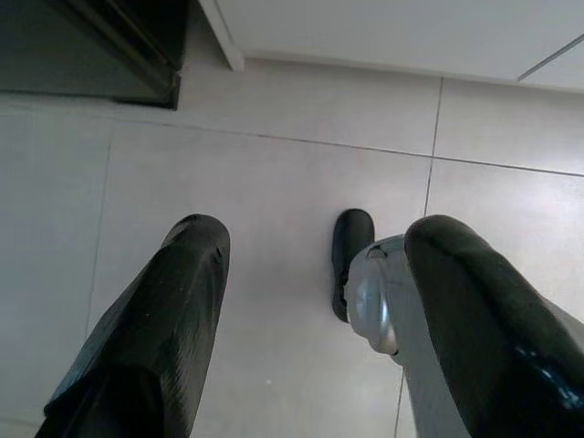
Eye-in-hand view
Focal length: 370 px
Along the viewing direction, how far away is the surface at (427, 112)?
64.4 cm.

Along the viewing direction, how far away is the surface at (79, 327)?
66.1 cm.

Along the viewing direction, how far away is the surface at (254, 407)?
64.9 cm.

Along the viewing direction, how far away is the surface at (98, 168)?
65.3 cm.

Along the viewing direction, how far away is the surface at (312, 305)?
64.6 cm.

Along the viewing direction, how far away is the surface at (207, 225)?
9.4 cm.

